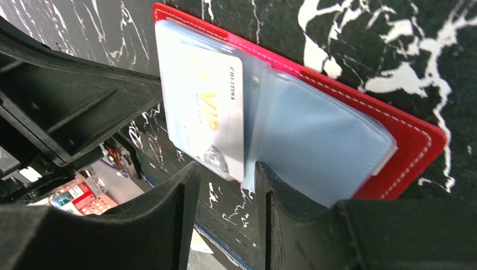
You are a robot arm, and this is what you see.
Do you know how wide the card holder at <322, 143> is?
It's about 127mm across.

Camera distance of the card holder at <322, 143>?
About 109mm from the camera.

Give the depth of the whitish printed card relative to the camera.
Approximately 132mm.

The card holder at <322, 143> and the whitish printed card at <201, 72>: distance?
Best guess: 73mm.

